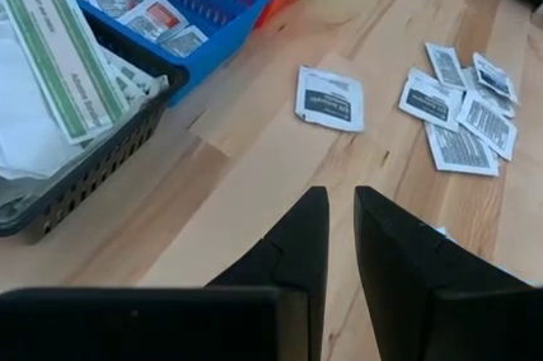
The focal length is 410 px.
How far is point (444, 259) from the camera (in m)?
0.066
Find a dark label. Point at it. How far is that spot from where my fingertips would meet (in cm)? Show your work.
Where the fingertips would meet: at (343, 208), depth ≈ 11.0 cm
Dark label: at (326, 104), depth ≈ 30.9 cm
Ahead = object depth - fingertip depth = 30.9 - 11.0 = 19.9 cm
Right of the fingertips ≈ 0.6 cm
Down from the fingertips ≈ -4.2 cm
Distance = sqrt(ahead^2 + right^2 + down^2) = sqrt(19.9^2 + 0.6^2 + (-4.2)^2) = 20.3 cm
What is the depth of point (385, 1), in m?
0.432
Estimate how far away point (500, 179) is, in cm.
32.1
